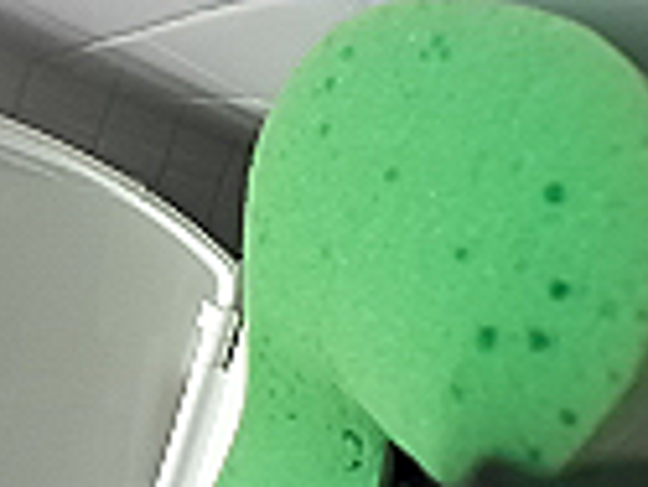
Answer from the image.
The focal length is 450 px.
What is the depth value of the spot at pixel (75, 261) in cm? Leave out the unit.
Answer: 30.3
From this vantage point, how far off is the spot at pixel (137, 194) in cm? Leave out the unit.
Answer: 30.0
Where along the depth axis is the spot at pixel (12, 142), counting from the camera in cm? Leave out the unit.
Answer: 26.5
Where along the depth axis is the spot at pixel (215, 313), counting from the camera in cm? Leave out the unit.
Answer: 33.3
